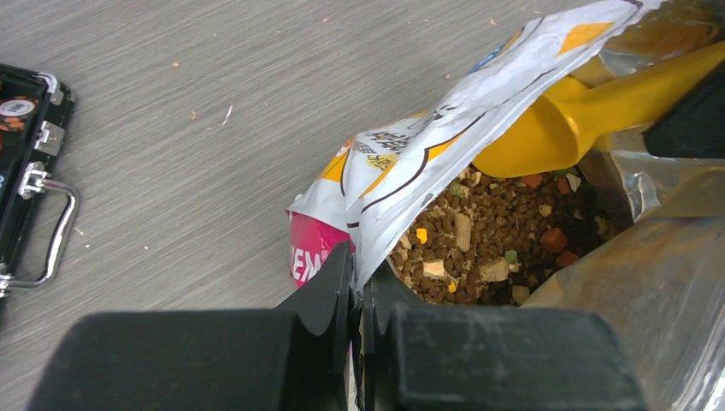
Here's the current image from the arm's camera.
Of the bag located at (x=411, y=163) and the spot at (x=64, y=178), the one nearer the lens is the bag located at (x=411, y=163).
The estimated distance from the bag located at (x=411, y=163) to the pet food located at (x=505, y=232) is 282 mm.
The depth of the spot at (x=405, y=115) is 418 mm.
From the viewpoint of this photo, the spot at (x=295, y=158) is 398 mm away.
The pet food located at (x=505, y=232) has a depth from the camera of 365 mm.
